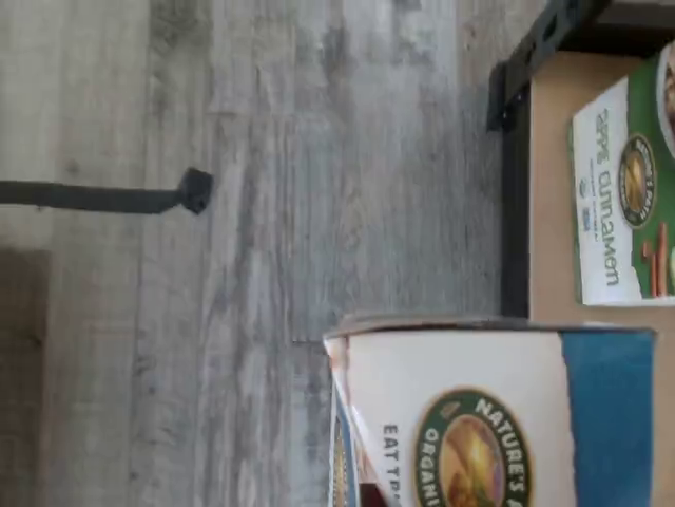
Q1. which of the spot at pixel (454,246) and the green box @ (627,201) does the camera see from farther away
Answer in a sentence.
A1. I'd go with the spot at pixel (454,246).

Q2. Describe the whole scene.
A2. A white and blue Nature's Path box fills the lower right of the view, partly cut off by the edge of the photo. Behind it, a green and white apple cinnamon box lies on a tan surface with a black frame. The floor has a grey wood-plank look, and a dark bar with a blocky end reaches in from the left.

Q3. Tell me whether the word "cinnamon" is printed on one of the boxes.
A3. Yes, the green and white box has "cinnamon" printed on it.

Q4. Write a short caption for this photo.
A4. A white and blue Nature's Path box is seen up close above a grey wood-look floor, with an apple cinnamon box nearby.

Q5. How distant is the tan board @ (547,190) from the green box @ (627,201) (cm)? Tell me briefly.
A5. Best guess: 8.0 cm.

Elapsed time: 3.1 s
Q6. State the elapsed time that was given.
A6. 3.1 seconds

